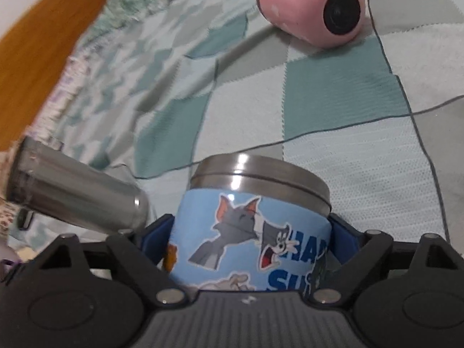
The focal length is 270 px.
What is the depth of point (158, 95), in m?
0.362
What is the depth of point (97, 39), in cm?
101.0
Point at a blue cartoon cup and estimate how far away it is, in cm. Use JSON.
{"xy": [252, 227], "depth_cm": 8.9}
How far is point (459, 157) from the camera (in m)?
0.126
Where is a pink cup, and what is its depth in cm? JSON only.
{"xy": [317, 4], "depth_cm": 20.2}
